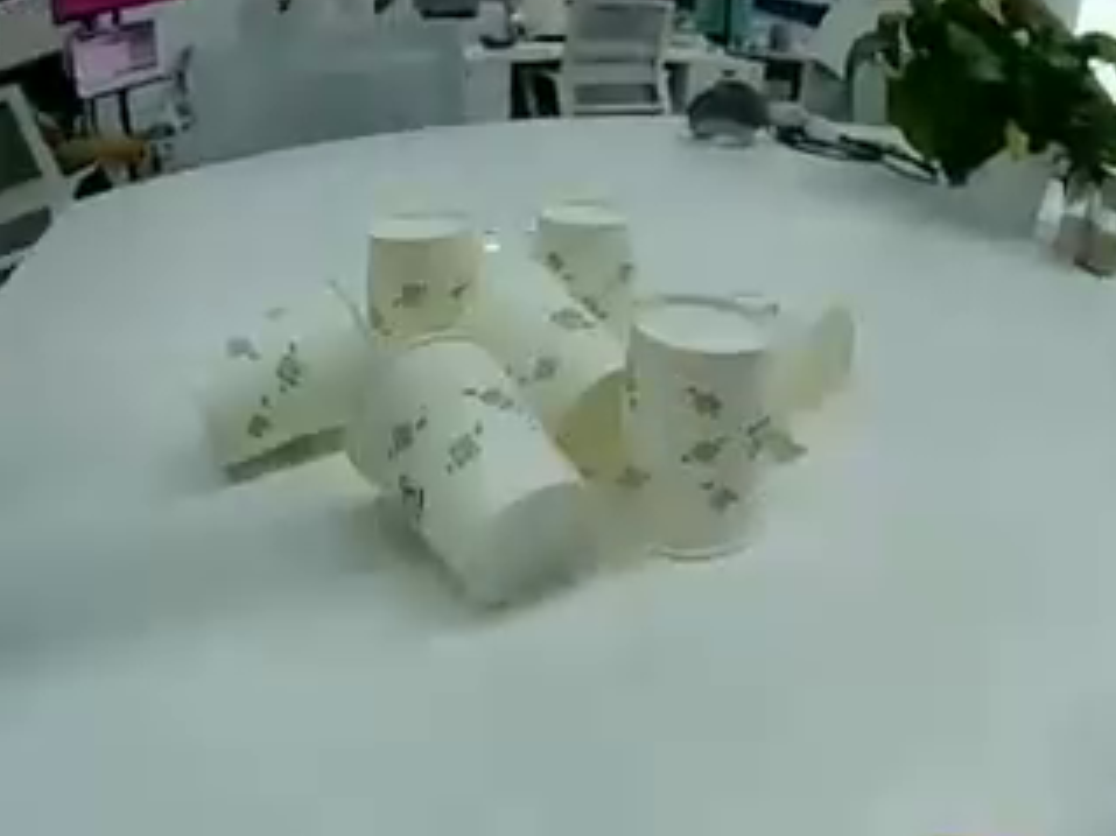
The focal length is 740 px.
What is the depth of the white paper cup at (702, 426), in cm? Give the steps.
Actual size: about 5.2 cm
Edge pixels: (627, 426), (771, 426)
Size in the image = 771 - 627 = 144 px
Depth = focal length * actual size / size in the image = 740 * 5.2 / 144 = 26.7 cm
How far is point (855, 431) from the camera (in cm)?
36.5
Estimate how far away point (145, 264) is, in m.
0.549
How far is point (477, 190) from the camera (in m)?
0.689
